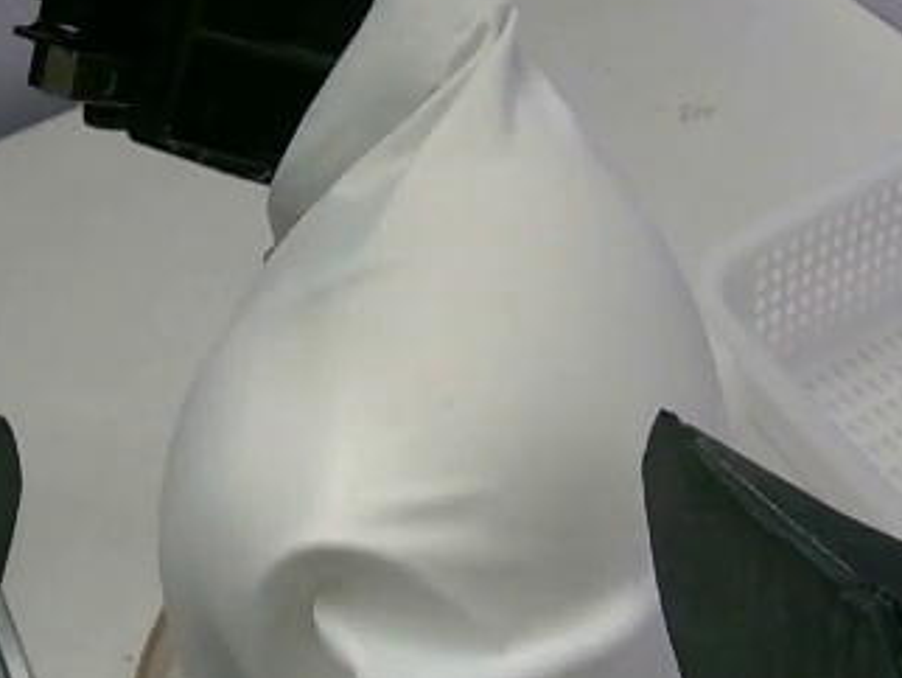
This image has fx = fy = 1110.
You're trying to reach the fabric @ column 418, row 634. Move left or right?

Looks like right.

